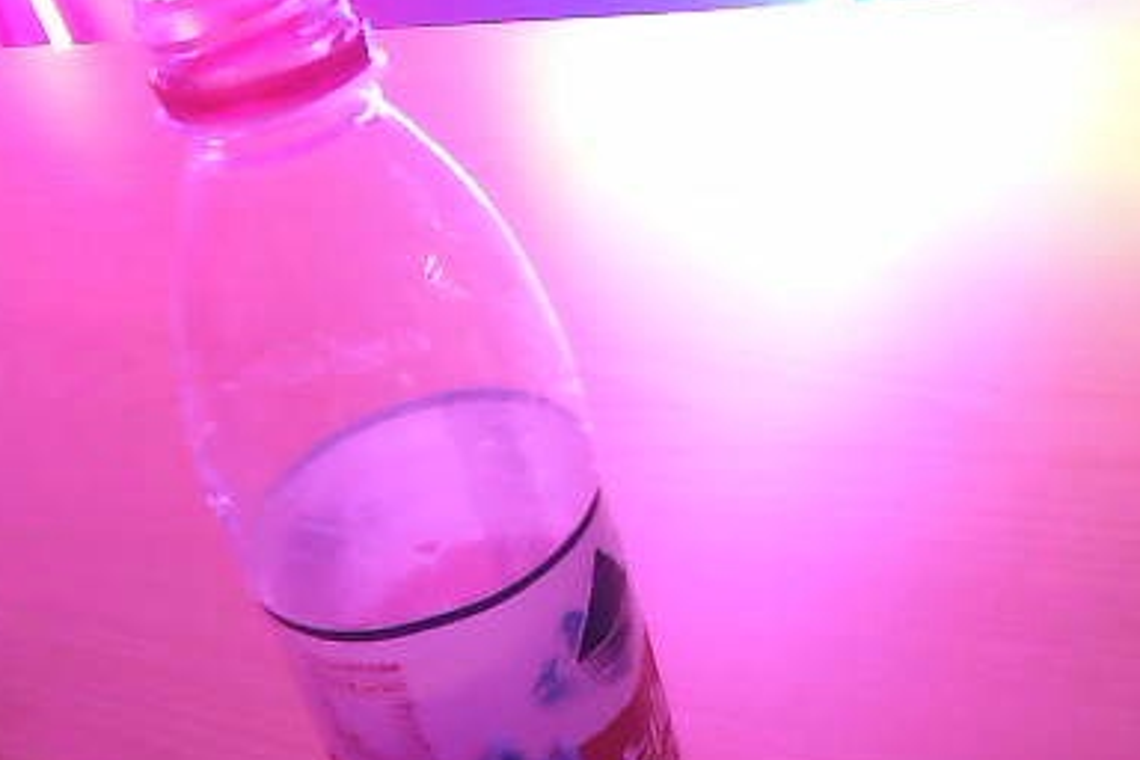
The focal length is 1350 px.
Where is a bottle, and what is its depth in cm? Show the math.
Position in the image: (384, 405)
Edges: (229, 529), (587, 432)
Apparent size = √((587 − 229)² + (529 − 432)²) = 371 px
Physical size ≈ 6.0 cm
Depth = focal length × physical size ÷ apparent size = 1350 × 6.0 ÷ 371 = 21.8 cm
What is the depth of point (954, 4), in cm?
76.5
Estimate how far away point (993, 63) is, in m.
0.685
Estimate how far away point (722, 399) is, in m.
0.480
